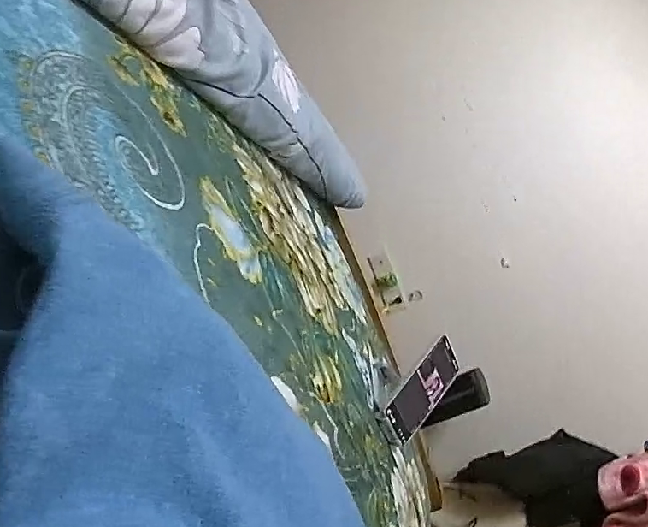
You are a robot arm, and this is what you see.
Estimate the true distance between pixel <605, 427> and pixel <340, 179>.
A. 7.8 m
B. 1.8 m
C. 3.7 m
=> B
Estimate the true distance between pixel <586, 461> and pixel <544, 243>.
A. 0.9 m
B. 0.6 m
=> A
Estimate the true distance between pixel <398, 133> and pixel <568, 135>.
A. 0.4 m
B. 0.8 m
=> B
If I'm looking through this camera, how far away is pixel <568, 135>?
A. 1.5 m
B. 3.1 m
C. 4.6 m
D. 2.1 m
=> D
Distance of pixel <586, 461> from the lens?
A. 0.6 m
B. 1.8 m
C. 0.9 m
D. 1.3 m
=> B
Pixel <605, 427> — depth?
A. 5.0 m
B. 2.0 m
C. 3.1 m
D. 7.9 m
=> B
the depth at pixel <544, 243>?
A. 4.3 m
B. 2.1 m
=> B
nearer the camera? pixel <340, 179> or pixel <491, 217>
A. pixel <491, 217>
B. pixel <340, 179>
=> B
